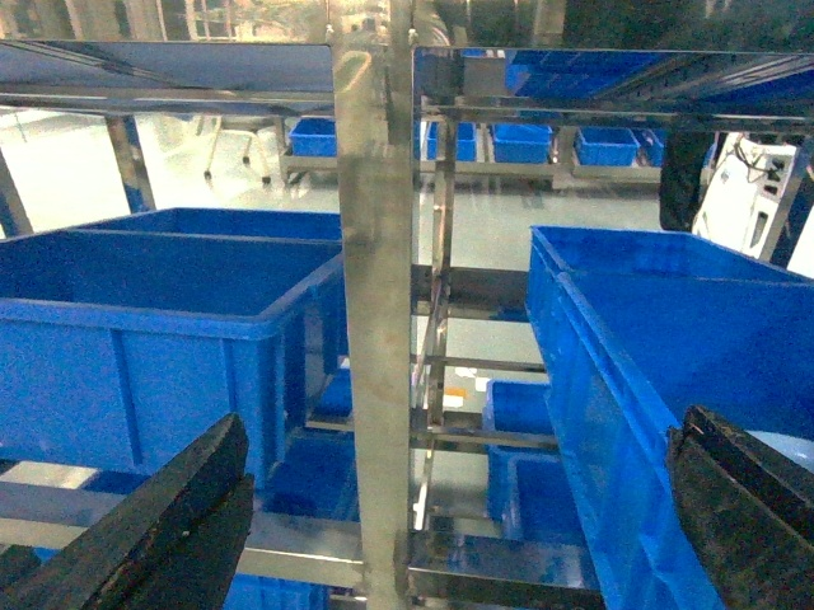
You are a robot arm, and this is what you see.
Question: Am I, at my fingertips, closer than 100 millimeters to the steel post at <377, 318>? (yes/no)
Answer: No.

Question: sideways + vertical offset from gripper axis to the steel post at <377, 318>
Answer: 32 millimeters left and 79 millimeters down.

